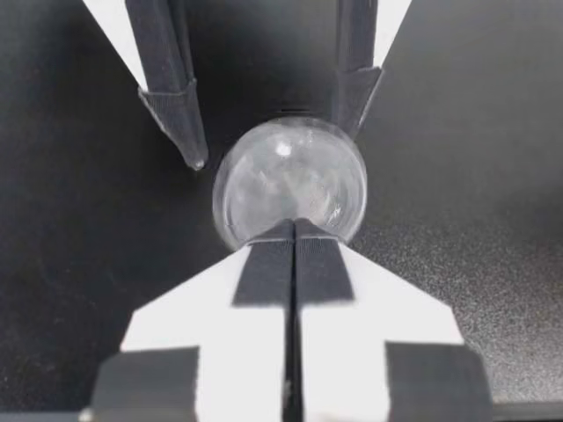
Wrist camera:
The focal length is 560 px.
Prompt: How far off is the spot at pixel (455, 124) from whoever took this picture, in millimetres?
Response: 214

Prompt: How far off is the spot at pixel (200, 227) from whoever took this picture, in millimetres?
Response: 179

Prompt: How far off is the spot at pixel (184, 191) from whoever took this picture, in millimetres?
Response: 181

